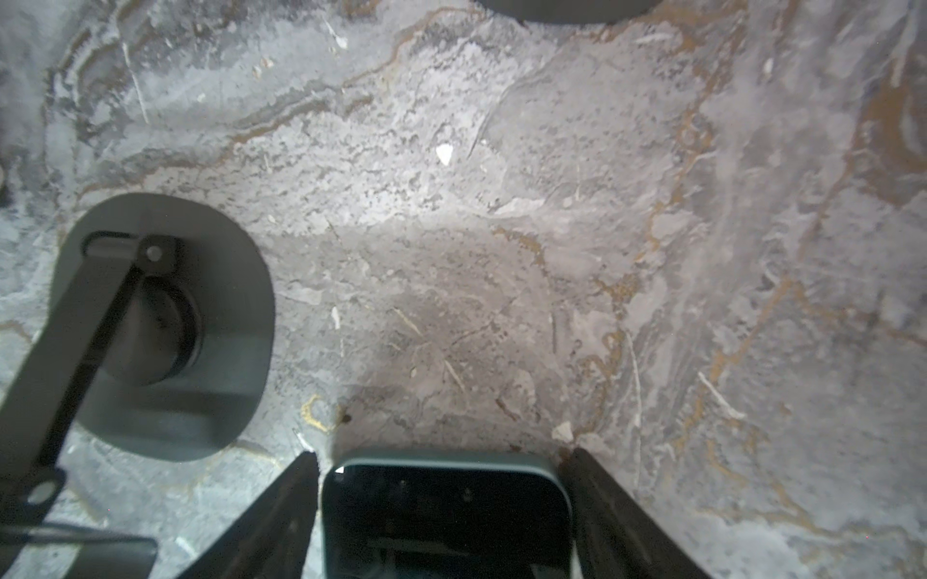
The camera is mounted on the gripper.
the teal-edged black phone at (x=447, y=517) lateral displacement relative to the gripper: 0.3 centimetres right.
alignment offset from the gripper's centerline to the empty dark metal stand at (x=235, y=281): 6.5 centimetres left; 4.0 centimetres up.
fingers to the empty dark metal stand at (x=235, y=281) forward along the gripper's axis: 3.4 centimetres.
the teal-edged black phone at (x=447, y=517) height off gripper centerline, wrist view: 0.9 centimetres down.
